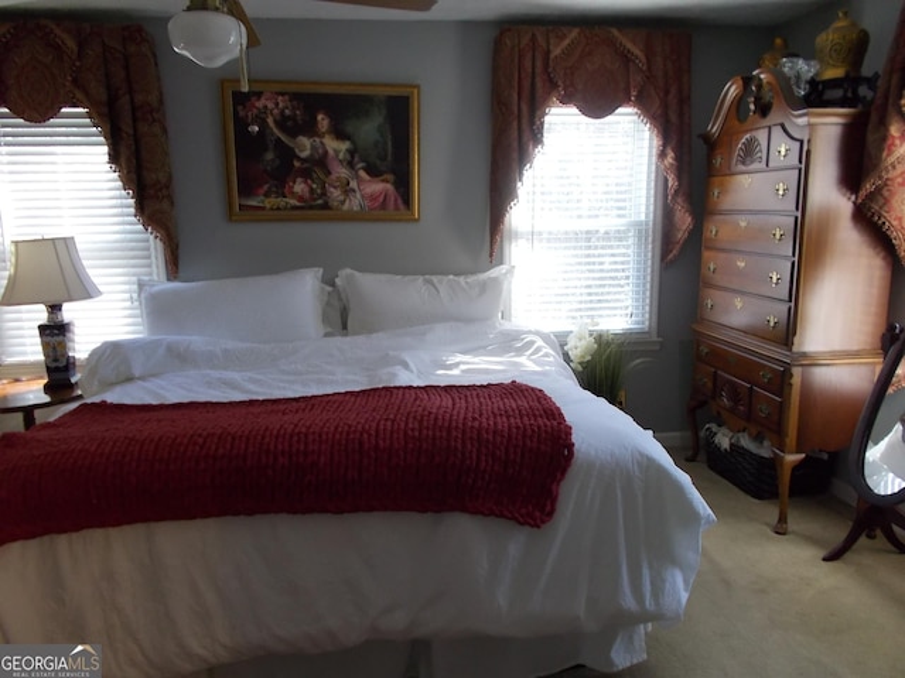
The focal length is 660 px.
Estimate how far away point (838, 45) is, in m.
2.604
